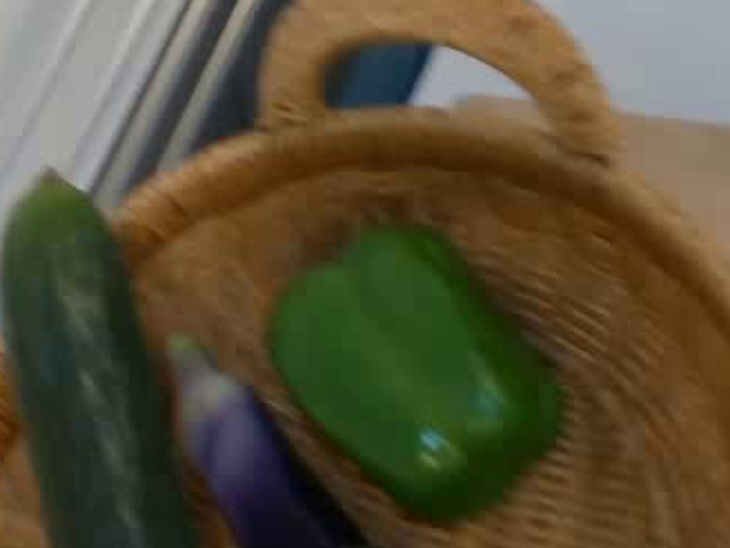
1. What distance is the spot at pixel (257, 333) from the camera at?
about 16.9 inches
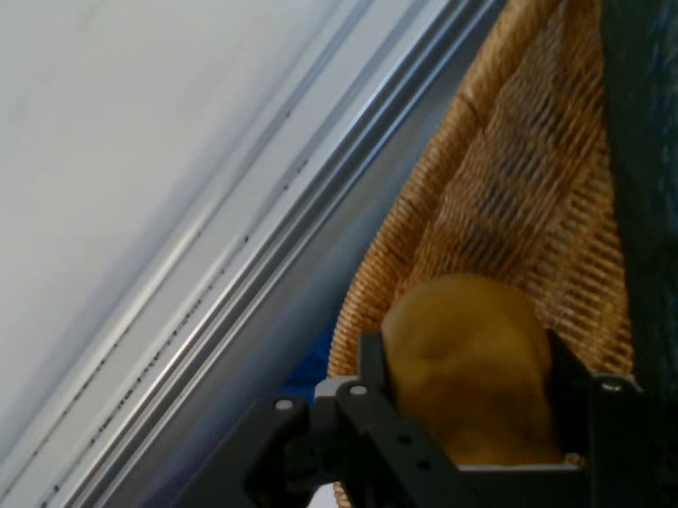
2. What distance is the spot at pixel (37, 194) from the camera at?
about 19.2 inches
